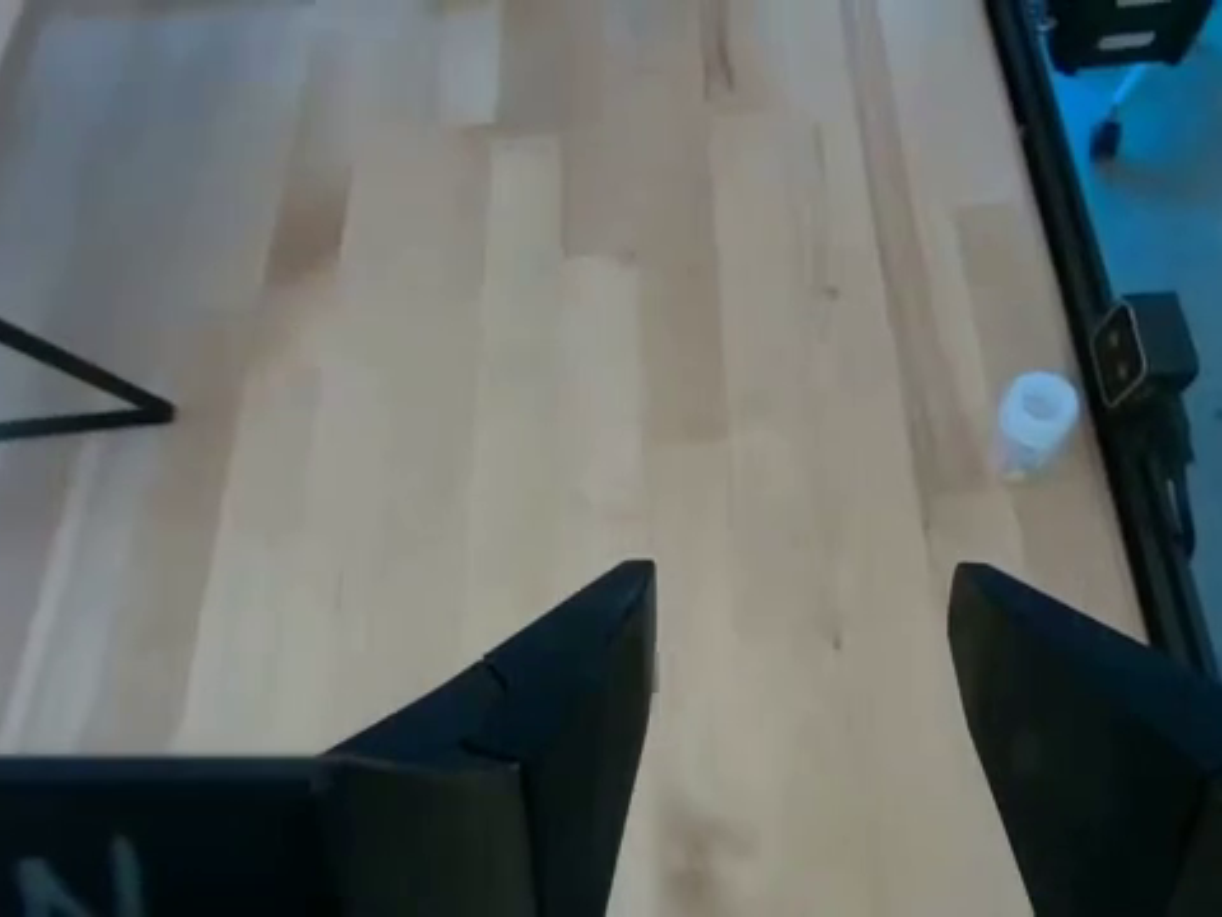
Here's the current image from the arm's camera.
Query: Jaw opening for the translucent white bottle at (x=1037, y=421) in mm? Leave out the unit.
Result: 33
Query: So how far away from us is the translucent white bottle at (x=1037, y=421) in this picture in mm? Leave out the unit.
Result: 369
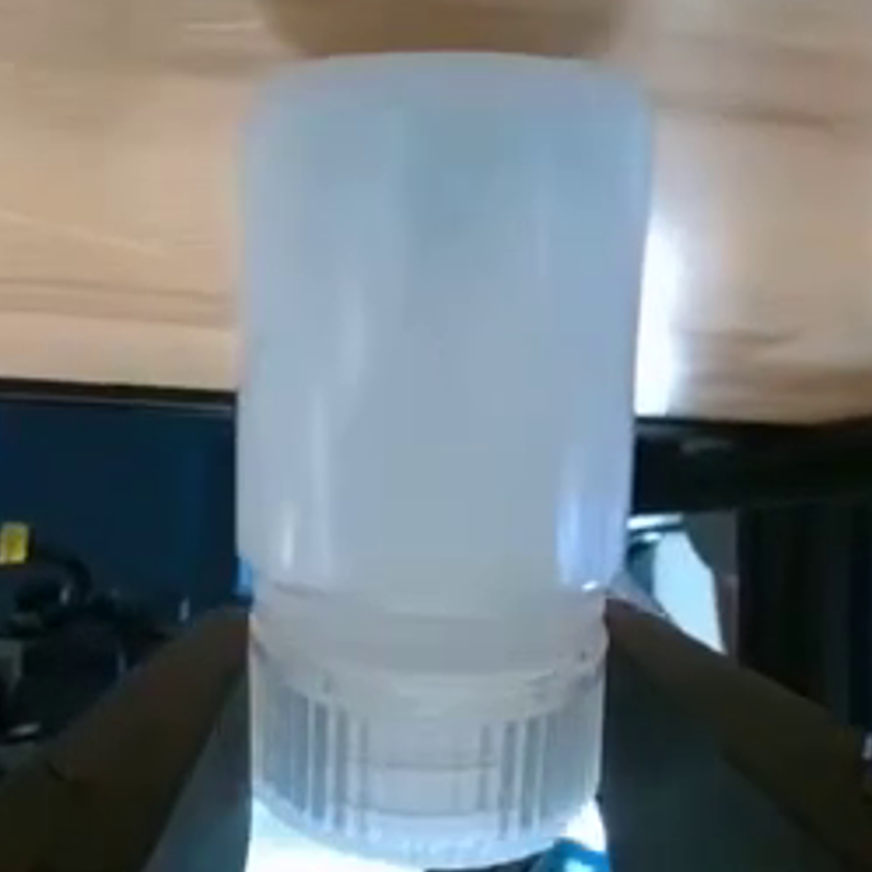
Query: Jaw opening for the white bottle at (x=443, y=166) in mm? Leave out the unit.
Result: 33
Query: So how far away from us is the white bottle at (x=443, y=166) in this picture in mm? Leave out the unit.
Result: 85
